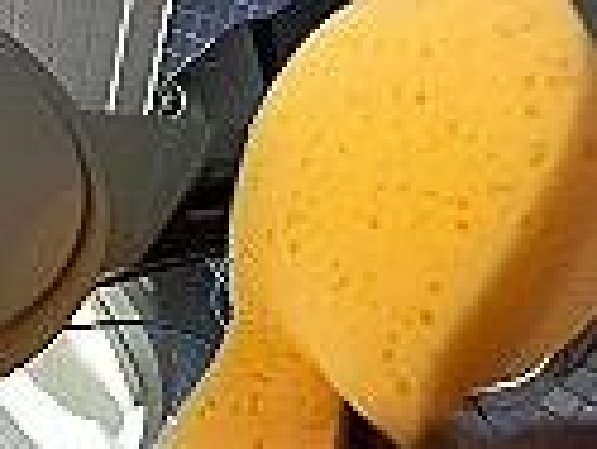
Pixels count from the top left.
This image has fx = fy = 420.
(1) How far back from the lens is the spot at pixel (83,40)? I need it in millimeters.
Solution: 1096 mm
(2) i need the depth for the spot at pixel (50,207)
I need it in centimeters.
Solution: 13.7 cm
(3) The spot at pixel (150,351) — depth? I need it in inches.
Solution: 25.6 in
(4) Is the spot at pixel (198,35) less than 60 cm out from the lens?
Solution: no
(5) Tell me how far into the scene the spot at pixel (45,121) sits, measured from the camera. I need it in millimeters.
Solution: 146 mm
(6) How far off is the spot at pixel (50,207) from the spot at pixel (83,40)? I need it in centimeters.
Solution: 117.0 cm
